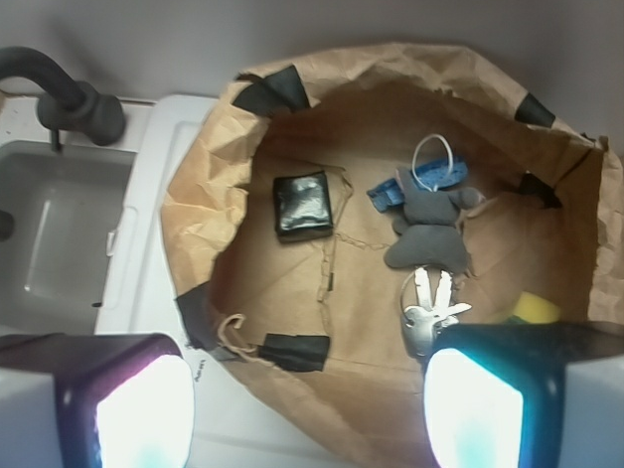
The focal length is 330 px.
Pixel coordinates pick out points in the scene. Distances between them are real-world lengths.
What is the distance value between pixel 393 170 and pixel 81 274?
1.031 feet

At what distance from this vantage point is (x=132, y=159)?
0.286m

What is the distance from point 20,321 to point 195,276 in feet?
0.975

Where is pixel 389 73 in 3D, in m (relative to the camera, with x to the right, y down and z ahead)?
(0.042, -0.088, 0.179)

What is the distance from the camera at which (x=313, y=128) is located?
0.261 metres

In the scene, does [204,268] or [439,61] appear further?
[439,61]

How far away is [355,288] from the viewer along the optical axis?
0.255 m

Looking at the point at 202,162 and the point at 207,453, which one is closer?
the point at 202,162

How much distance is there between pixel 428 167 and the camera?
247mm

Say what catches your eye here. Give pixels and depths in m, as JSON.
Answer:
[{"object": "box", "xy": [301, 205], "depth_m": 0.239}, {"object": "keys", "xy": [429, 313], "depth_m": 0.248}]

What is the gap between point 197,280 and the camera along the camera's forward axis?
13.1 cm

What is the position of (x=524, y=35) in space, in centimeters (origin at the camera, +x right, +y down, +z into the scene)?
(12.2, -11.4, 18.0)

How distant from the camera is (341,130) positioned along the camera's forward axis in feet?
0.854

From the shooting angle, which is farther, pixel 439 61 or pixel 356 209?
pixel 356 209

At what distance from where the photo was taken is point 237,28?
20.9cm

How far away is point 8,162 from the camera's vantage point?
0.293 meters

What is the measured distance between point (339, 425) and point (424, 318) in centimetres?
14.6

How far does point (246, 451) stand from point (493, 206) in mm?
268
